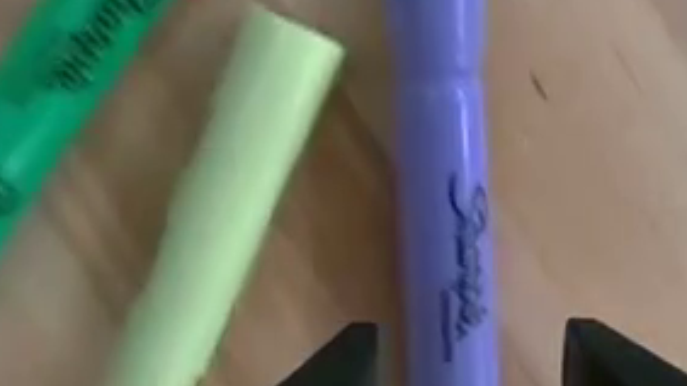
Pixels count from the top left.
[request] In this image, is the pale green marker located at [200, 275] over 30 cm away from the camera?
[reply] no
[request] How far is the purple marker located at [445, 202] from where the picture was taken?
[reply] 14.7 cm or so.
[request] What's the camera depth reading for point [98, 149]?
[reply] About 16.0 cm from the camera.
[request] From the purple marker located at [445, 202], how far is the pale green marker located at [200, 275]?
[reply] Close to 4.7 cm.
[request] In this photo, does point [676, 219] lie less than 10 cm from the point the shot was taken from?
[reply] no
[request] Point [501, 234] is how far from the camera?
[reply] Looks like 16.6 cm.
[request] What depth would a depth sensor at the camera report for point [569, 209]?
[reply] Approximately 16.5 cm.
